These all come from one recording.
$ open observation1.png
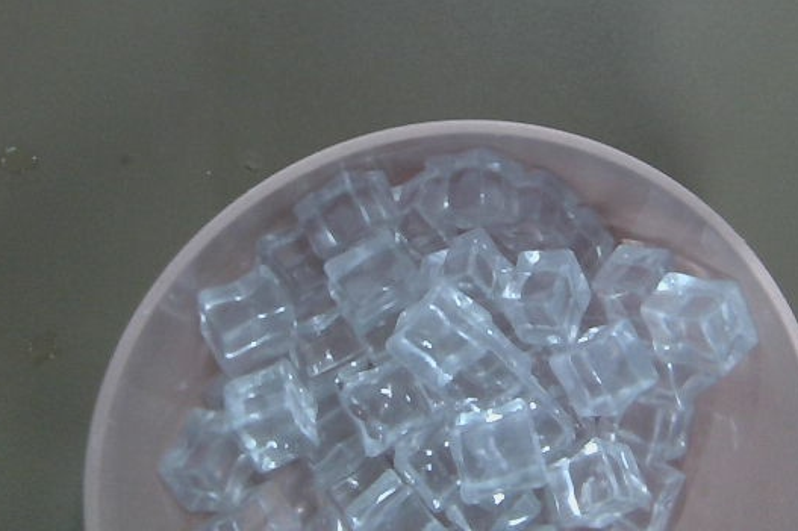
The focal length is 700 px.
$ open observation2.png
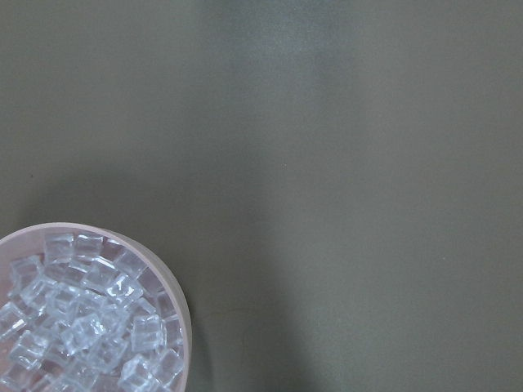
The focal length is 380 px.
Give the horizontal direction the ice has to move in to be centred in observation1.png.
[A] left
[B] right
B
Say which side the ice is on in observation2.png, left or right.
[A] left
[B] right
A
